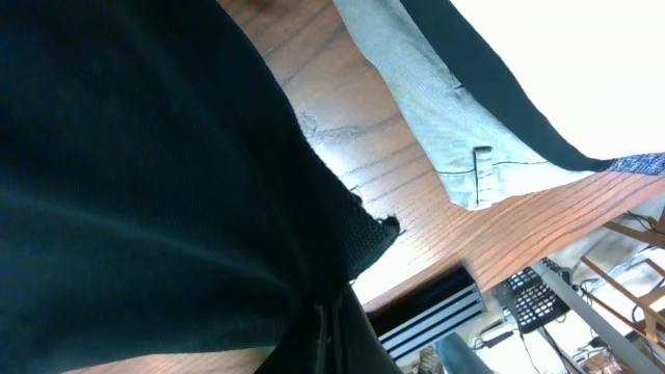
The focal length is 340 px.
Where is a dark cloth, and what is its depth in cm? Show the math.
Position in the image: (476, 65)
Endpoints: (483, 106), (512, 75)
Apparent span = √((512 − 483)² + (106 − 75)²) = 42 px
Physical span ≈ 2.0 cm
Depth = focal length × physical span ÷ apparent span = 340 × 2.0 ÷ 42 = 16.2 cm
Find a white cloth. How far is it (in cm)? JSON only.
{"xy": [455, 128], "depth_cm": 19.4}
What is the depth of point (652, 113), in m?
0.182
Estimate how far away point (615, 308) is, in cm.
222.2
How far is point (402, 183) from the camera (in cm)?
23.2
